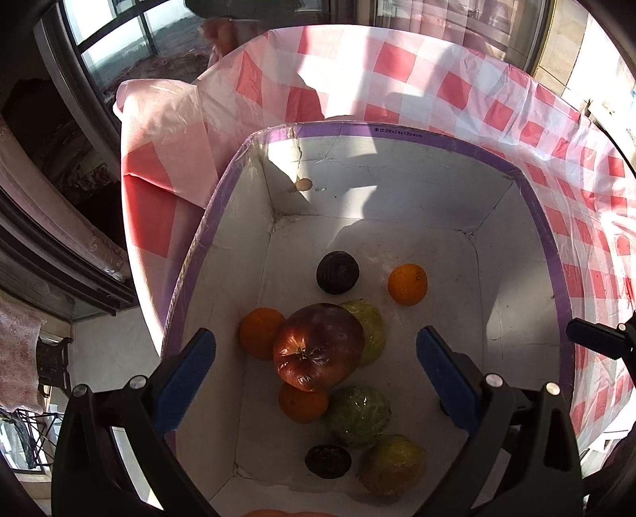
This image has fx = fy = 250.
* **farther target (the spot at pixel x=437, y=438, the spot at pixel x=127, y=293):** spot at pixel x=127, y=293
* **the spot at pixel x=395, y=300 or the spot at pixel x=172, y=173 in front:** spot at pixel x=172, y=173
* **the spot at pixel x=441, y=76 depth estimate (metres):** 0.264
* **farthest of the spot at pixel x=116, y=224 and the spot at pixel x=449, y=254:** spot at pixel x=116, y=224
